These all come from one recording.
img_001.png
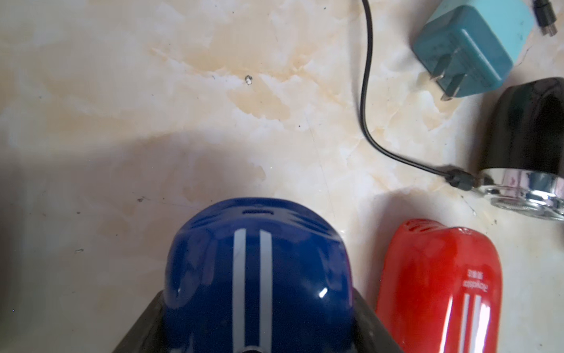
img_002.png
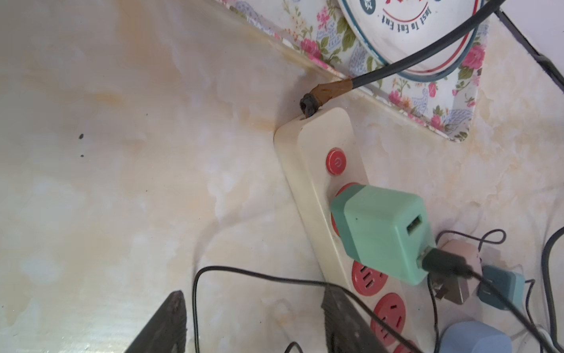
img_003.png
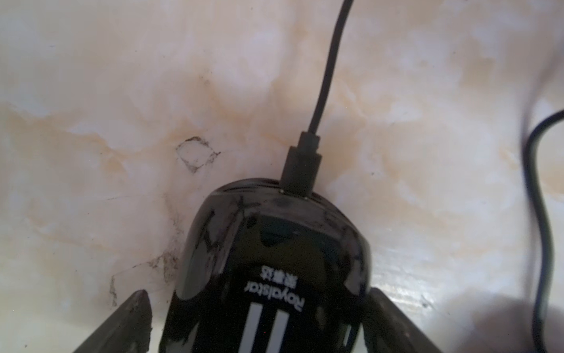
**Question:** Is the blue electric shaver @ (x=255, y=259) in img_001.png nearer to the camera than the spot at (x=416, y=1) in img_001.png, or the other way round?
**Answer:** The blue electric shaver @ (x=255, y=259) in img_001.png

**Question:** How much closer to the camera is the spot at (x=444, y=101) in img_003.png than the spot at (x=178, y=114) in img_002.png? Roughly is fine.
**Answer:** 6 cm

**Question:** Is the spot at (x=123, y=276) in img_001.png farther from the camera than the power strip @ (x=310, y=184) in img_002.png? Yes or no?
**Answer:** No

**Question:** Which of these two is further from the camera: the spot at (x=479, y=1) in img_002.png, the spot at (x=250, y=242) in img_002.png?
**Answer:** The spot at (x=479, y=1) in img_002.png

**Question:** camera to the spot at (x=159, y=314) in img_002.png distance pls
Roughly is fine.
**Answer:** ~8 cm

